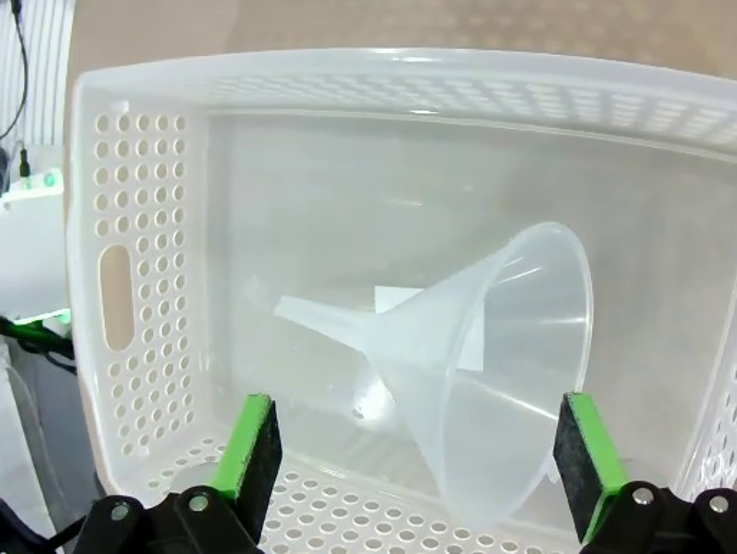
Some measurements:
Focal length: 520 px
[INFO] nearer the camera, the point at (397, 78) or the point at (66, 141): the point at (397, 78)
[INFO] true distance the point at (397, 78) to the point at (65, 10): 23 in
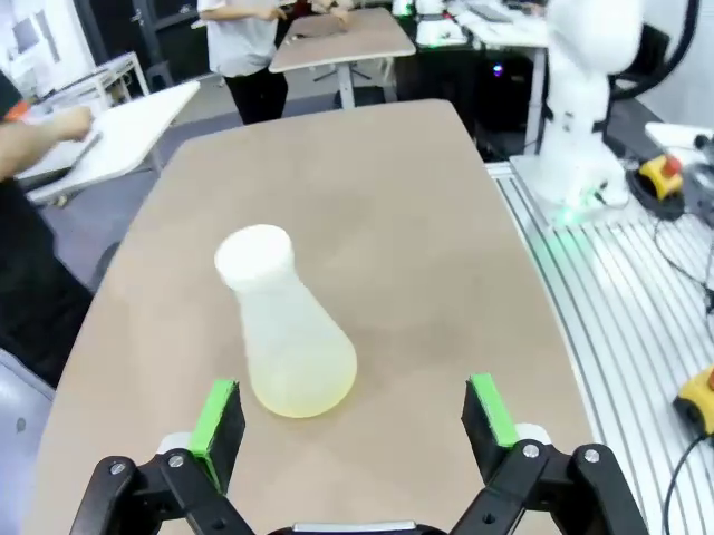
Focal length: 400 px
[INFO] nearer the camera, the flask at (286, 333) or the point at (76, 210): the flask at (286, 333)
[INFO] true distance the point at (76, 210) to the flask at (286, 333): 125 in
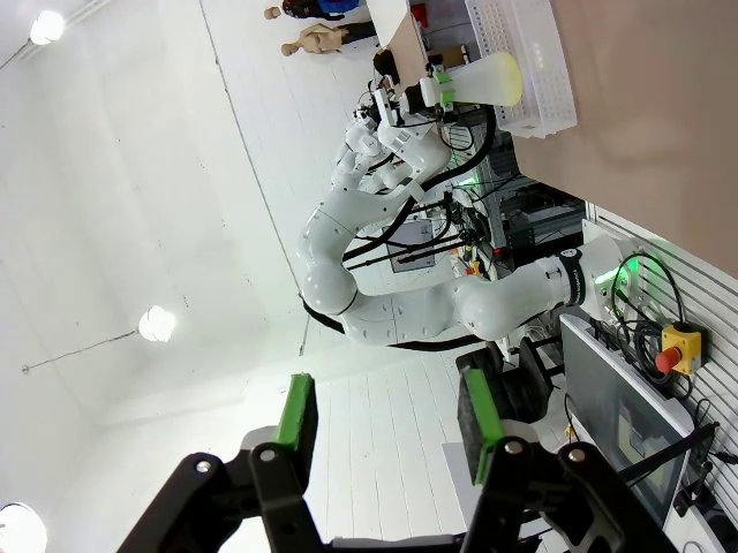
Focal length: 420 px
[INFO] nearer the camera, the basket at (536, 59) or the flask at (490, 78): the basket
[INFO] true distance the flask at (490, 78) to the basket at (536, 59): 4 in
